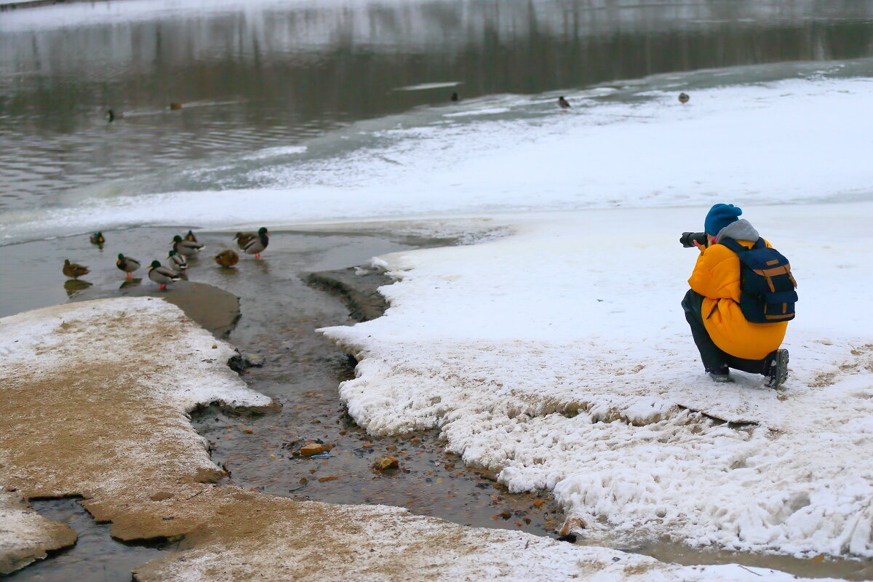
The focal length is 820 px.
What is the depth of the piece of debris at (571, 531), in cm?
496.5
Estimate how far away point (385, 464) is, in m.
6.199
